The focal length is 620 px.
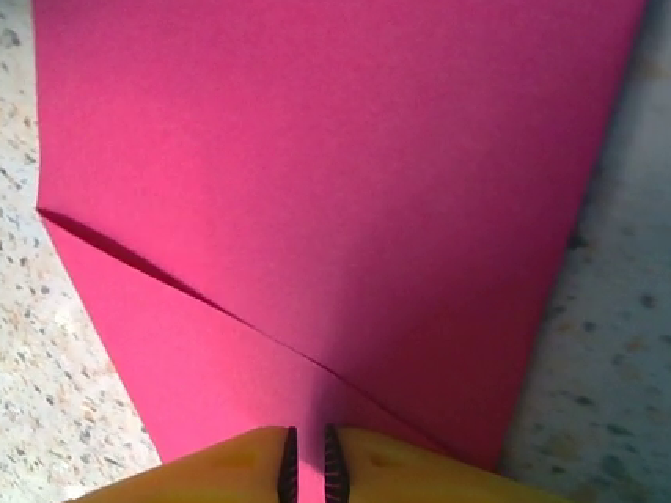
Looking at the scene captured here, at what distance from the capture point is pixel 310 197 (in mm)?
83

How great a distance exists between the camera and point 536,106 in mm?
65

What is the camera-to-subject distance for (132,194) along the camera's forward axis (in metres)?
0.10

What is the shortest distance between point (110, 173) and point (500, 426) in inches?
2.91

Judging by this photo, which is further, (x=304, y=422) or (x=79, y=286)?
(x=79, y=286)

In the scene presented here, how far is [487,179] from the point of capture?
7.0 cm

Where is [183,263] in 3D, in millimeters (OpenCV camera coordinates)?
(-25, 2, 101)

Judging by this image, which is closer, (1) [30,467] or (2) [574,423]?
(2) [574,423]

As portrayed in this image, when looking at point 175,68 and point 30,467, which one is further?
point 30,467

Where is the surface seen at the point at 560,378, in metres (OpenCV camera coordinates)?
(0.026, 0.015, 0.074)

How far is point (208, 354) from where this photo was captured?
10.5 centimetres

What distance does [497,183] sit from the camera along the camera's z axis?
0.07 m

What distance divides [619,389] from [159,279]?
72 millimetres

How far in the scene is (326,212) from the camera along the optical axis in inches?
3.25

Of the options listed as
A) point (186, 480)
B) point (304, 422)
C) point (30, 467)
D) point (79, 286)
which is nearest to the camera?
point (186, 480)

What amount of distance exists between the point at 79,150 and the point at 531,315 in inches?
3.19

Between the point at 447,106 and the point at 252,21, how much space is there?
0.03m

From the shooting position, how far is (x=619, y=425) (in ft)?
0.24

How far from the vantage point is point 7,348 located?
0.15 metres

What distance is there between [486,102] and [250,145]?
0.112ft

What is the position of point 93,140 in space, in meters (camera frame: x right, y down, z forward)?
(-0.042, -0.019, 0.104)

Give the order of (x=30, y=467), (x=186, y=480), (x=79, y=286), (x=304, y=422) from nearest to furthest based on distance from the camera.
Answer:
(x=186, y=480) → (x=304, y=422) → (x=79, y=286) → (x=30, y=467)
